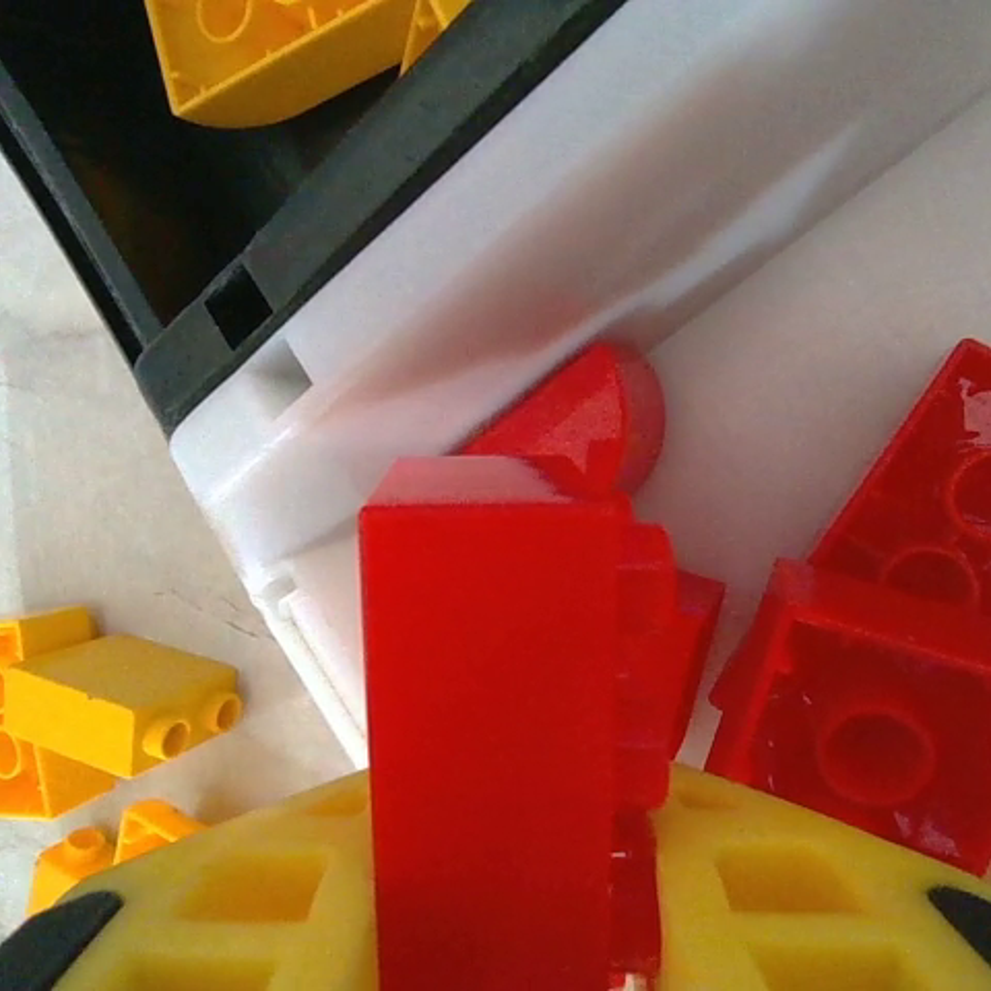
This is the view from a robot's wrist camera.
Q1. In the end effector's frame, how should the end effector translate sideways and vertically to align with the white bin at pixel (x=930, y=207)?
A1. 6.6 centimeters to the right and 5.7 centimeters up

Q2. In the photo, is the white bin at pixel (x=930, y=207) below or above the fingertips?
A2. above

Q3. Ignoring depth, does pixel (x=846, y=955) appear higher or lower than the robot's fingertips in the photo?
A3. lower

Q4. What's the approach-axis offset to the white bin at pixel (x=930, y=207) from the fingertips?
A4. 6.8 centimeters

